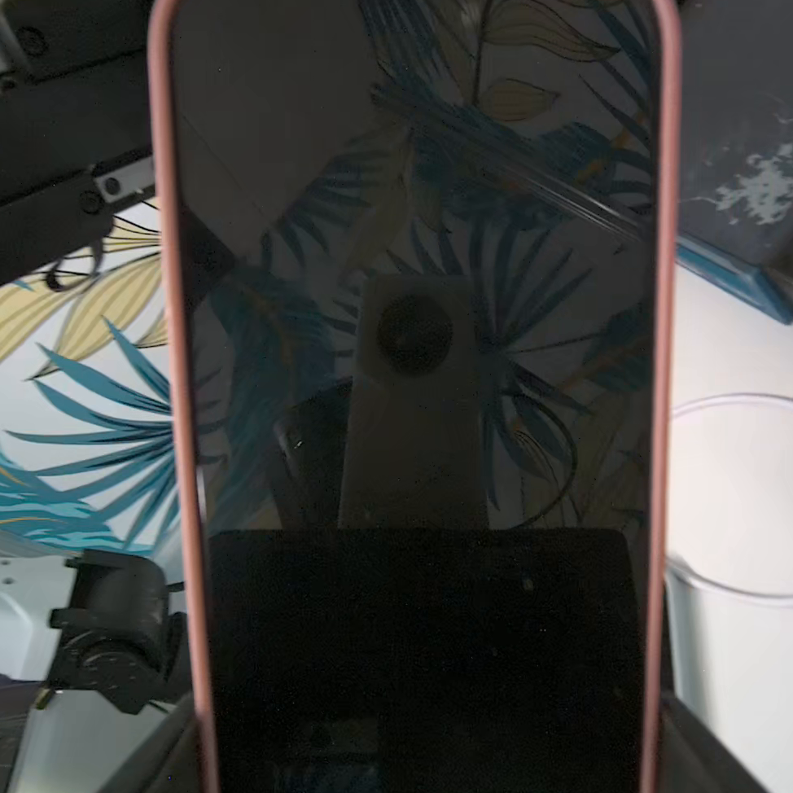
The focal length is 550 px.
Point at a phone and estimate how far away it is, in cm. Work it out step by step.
Location: (417, 114)
Edges: (173, 420), (665, 420)
Apparent size = 665 - 173 = 492 px
Physical size ≈ 7.3 cm
Depth = focal length × physical size / apparent size = 550 × 7.3 / 492 = 8.2 cm
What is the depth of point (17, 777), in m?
0.754
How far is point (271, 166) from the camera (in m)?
0.076
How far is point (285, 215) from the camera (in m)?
0.077
